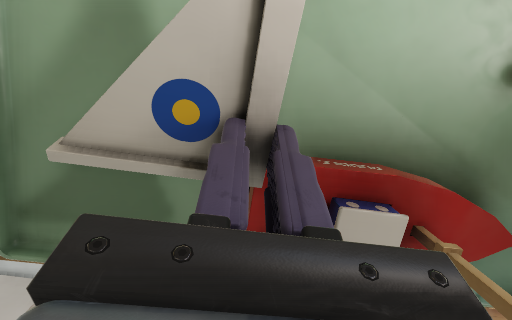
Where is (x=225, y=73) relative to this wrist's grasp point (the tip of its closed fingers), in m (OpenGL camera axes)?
(-0.015, 0.033, 0.020)

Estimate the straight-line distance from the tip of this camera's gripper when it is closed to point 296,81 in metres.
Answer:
0.099

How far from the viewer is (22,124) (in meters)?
0.225

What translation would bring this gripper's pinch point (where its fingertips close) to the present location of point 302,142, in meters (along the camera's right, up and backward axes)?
(0.041, 0.006, -0.088)

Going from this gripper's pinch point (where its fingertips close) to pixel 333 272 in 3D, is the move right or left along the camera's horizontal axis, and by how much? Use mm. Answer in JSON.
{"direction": "right", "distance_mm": 17}

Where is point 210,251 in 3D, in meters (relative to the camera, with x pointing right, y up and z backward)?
(-0.010, -0.021, -0.061)

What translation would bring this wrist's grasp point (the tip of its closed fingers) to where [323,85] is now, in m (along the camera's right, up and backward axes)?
(0.057, 0.054, -0.076)

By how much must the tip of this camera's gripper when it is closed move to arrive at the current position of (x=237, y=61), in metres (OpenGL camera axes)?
(-0.009, 0.038, 0.023)

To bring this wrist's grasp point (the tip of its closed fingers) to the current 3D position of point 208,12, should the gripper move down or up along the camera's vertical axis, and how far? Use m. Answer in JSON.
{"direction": "up", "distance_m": 0.055}

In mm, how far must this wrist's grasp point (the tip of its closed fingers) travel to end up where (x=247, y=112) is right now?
21

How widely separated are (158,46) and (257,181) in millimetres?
88

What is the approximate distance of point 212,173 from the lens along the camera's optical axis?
100 millimetres

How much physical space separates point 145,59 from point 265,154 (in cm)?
7.7

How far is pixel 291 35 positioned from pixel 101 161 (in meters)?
0.122

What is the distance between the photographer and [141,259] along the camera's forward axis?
57 mm

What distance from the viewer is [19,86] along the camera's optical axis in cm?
21.7

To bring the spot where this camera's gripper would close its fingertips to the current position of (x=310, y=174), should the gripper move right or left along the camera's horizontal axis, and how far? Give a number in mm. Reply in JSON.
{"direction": "right", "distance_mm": 22}

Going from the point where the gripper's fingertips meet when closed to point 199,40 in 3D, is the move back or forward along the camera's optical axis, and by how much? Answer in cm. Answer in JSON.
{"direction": "back", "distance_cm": 2.9}

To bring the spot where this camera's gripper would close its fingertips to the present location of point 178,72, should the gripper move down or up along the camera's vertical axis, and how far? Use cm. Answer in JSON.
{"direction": "up", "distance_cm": 3.3}

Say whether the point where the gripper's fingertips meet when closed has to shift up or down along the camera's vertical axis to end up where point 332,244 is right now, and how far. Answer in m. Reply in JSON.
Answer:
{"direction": "down", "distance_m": 0.031}
